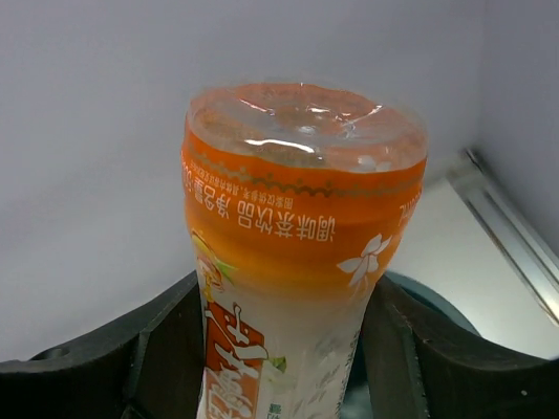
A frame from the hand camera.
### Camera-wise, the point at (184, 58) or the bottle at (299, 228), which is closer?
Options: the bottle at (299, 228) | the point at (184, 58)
the bottle at (299, 228)

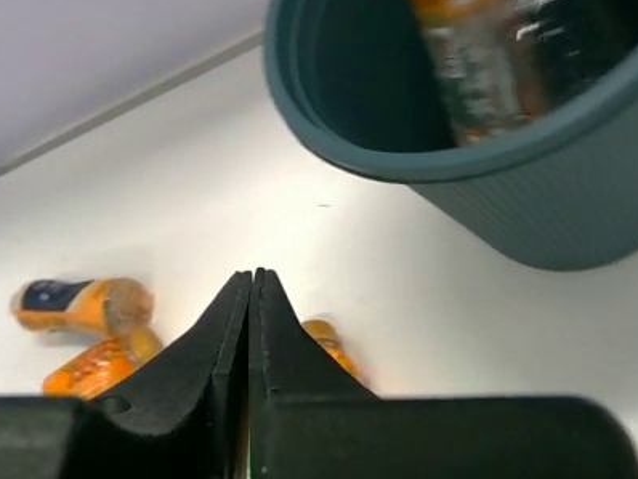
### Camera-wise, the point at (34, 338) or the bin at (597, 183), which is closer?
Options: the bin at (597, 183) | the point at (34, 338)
the bin at (597, 183)

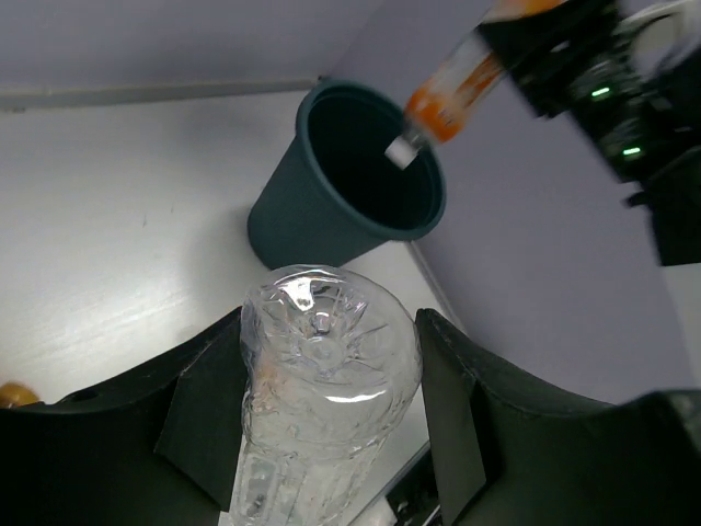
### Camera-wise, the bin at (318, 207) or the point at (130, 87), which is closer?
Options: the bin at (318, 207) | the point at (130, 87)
the bin at (318, 207)

